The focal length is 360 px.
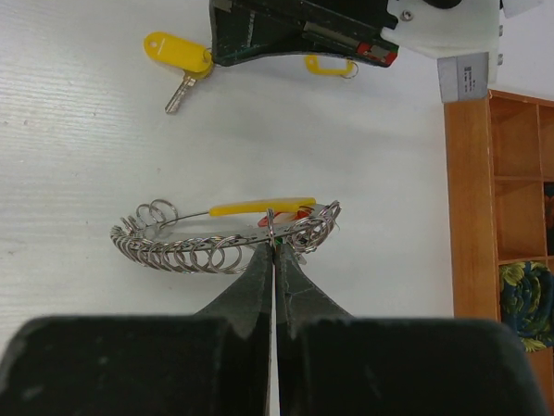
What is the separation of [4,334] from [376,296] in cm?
28.5

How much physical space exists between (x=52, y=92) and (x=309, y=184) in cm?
19.9

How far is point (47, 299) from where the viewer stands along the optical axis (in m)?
0.227

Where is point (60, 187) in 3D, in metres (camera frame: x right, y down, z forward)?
(-0.140, -0.013, 0.233)

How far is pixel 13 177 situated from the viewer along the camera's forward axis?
0.222 m

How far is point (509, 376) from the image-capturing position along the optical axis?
30 mm

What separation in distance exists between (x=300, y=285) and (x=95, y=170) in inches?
7.83

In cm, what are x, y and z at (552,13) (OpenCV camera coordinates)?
(37.4, -26.4, 48.6)

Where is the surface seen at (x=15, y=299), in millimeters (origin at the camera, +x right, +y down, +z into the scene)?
(-160, 56, 220)

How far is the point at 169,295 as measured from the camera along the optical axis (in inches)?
10.18

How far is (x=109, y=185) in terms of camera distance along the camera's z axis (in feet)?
0.805

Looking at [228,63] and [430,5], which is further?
[228,63]

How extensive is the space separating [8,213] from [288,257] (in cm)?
19.5

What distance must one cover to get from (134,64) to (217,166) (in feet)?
0.300

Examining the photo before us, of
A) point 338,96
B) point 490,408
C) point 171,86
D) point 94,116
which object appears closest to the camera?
point 490,408

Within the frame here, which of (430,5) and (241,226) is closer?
(430,5)

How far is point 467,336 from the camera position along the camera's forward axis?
3.2 centimetres

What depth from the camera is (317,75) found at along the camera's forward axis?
320 millimetres

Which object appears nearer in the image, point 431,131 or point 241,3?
point 241,3

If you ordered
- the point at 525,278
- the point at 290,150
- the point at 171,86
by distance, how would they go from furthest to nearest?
the point at 525,278 > the point at 290,150 > the point at 171,86

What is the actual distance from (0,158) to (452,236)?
1.296 feet

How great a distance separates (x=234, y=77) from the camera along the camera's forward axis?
28.7cm

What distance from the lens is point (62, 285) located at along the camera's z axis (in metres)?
0.231
